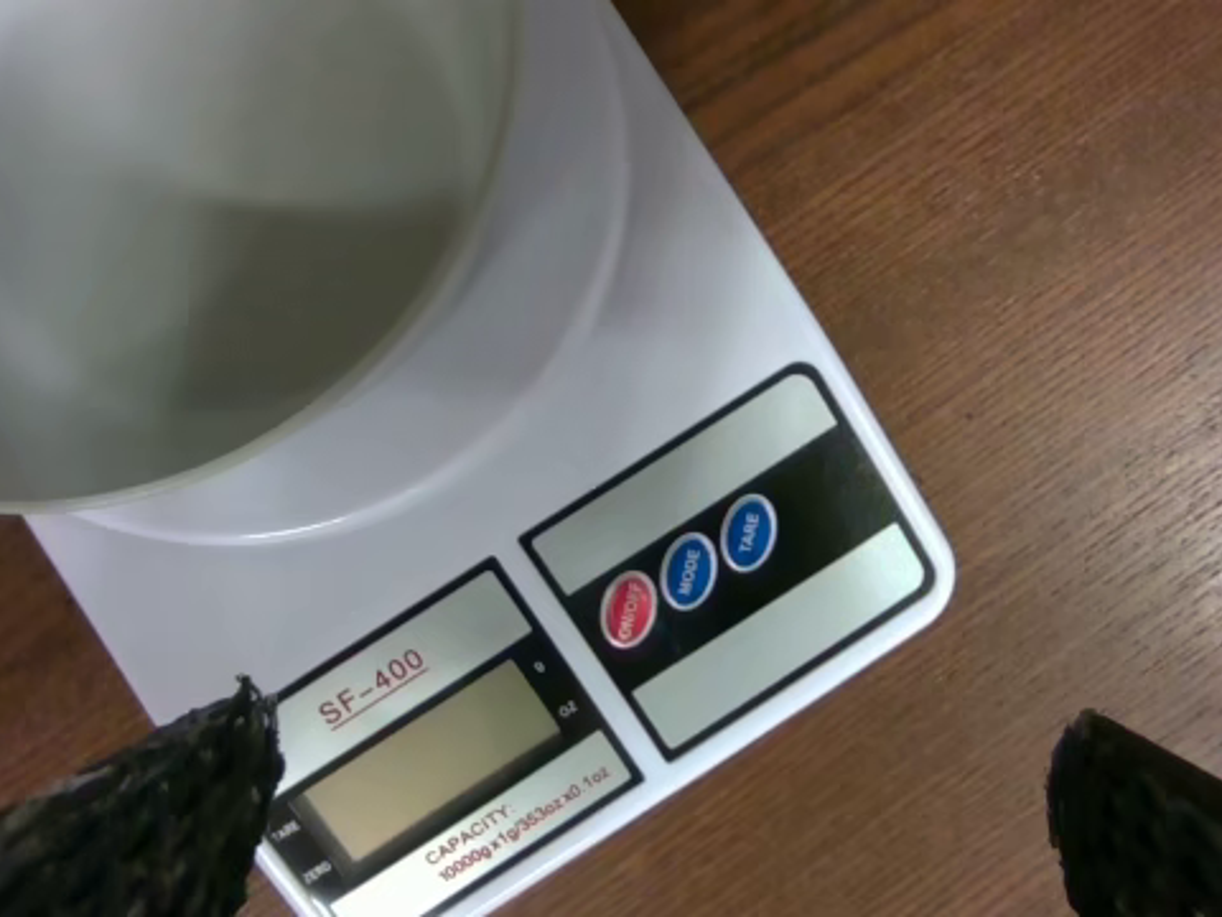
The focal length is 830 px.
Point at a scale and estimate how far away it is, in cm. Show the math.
Pixel: (561, 561)
Edge pixels: (146, 704), (787, 283)
Size in pixels = √((787 − 146)² + (704 − 283)²) = 767 px
Physical size ≈ 15.1 cm
Depth = focal length × physical size / size in pixels = 830 × 15.1 / 767 = 16.3 cm
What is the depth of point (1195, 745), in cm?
19.0
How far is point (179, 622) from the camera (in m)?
0.160
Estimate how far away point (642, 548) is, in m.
0.167
